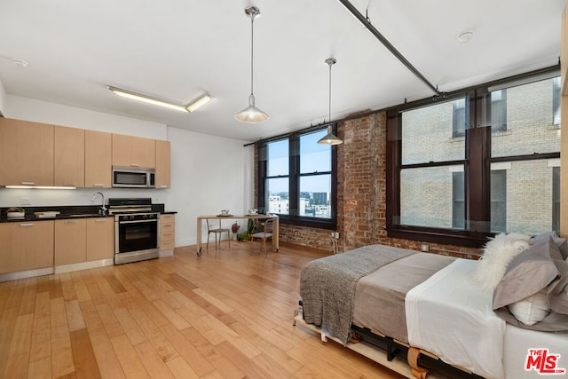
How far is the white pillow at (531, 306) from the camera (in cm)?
132.8
